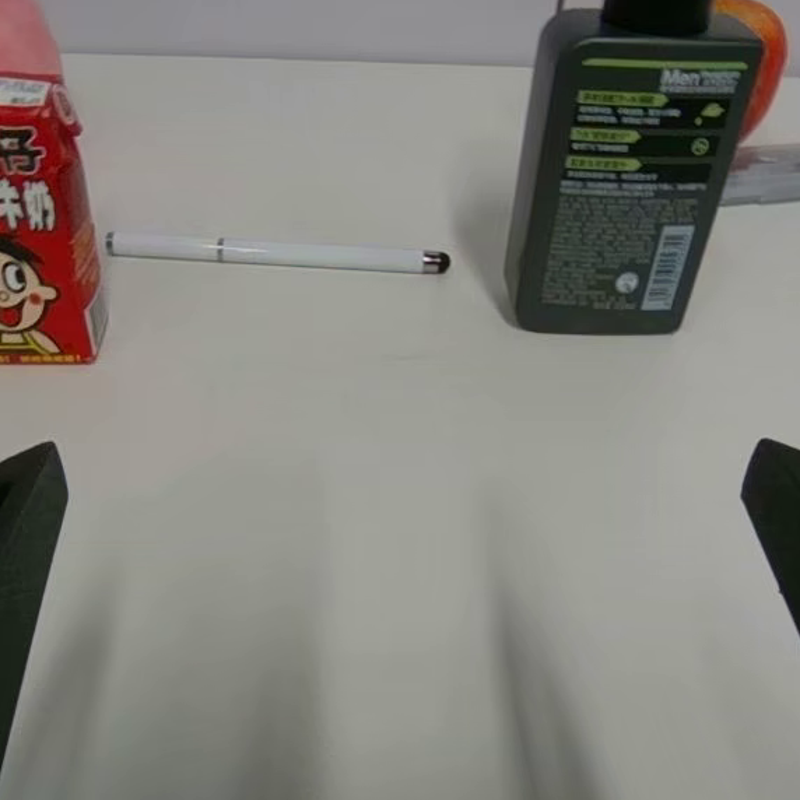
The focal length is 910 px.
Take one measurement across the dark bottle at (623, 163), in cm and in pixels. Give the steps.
Actual size ≈ 6.6 cm
Edge pixels: (524, 148), (724, 180)
Size in the image = √((724 − 524)² + (180 − 148)²) = 203 px
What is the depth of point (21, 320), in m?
0.30
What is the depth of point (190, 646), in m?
0.22
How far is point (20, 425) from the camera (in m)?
0.29
